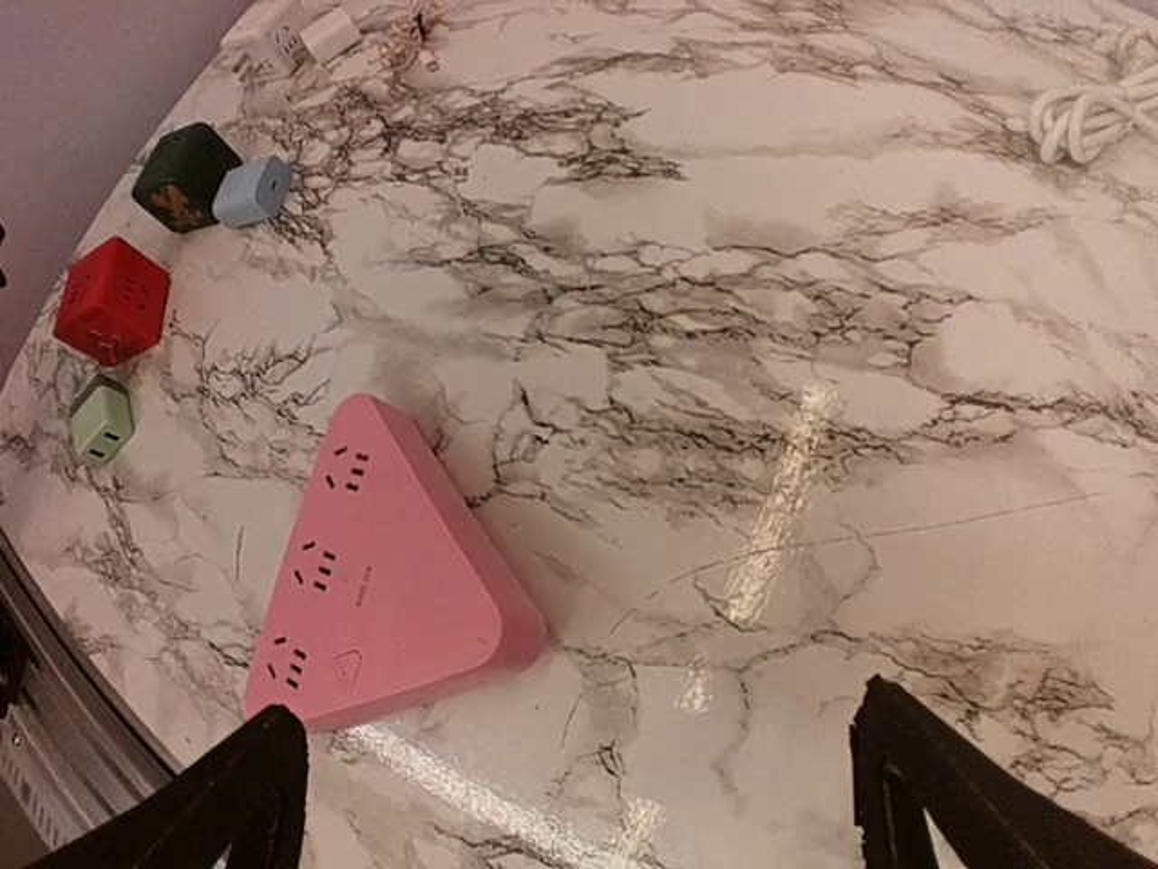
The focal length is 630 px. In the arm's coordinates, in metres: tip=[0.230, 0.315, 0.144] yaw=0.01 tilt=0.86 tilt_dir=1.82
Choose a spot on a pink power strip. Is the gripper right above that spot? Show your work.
Pink power strip: pixel (400, 607)
Spot straight below the gripper: (665, 697)
Offset right in the picture: about -0.085 m
Offset up in the picture: about 0.033 m
Picture right, in the arm's axes = (cos(yaw), sin(yaw)) = (cos(0.01), sin(0.01)) = (1.000, 0.010)
Picture up, in the arm's axes = (-sin(yaw), cos(yaw)) = (-0.010, 1.000)
Move = offset right * picture right + offset up * picture up = -0.085 * (1.000, 0.010) + 0.033 * (-0.010, 1.000) = (-0.085, 0.032) m
Target = tip + move = (0.230, 0.315) + (-0.085, 0.032) = (0.145, 0.347) m
Distance to move = sqrt((-0.085)^2 + 0.032^2) = 0.091 m
Lined up (within 0.02 m)? 0.091 >= 0.02, so no
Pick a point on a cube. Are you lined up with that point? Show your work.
Cube: pixel (187, 167)
Spot straight below the gripper: (665, 697)
Offset right in the picture: about -0.286 m
Offset up in the picture: about 0.309 m
Picture right, in the arm's axes = (cos(yaw), sin(yaw)) = (cos(0.01), sin(0.01)) = (1.000, 0.010)
Picture up, in the arm's axes = (-sin(yaw), cos(yaw)) = (-0.010, 1.000)
Move = offset right * picture right + offset up * picture up = -0.286 * (1.000, 0.010) + 0.309 * (-0.010, 1.000) = (-0.289, 0.306) m
Target = tip + move = (0.230, 0.315) + (-0.289, 0.306) = (-0.059, 0.621) m
Distance to move = sqrt((-0.289)^2 + 0.306^2) = 0.421 m
Lined up (within 0.02 m)? 0.421 >= 0.02, so no
